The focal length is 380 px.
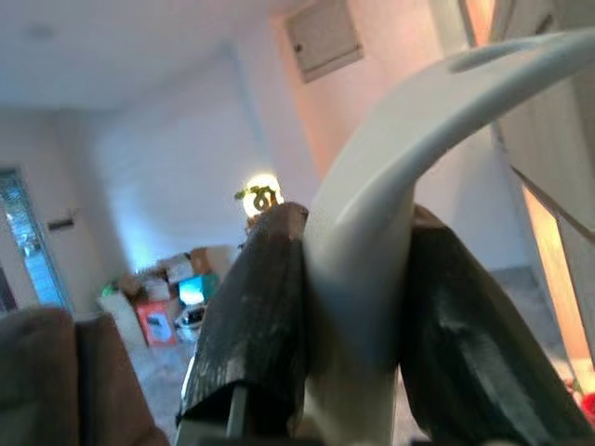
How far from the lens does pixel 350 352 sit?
2.73 inches

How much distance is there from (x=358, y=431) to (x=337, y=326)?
3.1 centimetres

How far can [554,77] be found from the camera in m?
0.077

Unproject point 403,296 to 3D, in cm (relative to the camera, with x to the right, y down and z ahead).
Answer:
(1.8, 1.4, 6.6)

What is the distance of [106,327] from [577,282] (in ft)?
3.537

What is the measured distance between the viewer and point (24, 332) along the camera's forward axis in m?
0.863

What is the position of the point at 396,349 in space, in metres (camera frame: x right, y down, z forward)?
(0.018, 0.025, 0.071)

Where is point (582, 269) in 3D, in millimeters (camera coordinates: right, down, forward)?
(543, 102, 725)

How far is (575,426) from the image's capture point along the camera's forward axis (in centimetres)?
7.2

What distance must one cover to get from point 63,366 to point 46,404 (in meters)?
0.080

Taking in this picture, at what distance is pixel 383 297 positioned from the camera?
65 mm

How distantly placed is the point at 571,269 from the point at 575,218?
0.401 ft

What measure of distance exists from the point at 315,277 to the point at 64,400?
1.043 meters

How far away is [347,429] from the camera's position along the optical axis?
8.1cm

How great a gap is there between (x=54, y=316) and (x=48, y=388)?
0.159 m

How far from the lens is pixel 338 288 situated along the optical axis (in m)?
0.064

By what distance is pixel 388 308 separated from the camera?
0.216ft

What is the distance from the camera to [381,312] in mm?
66
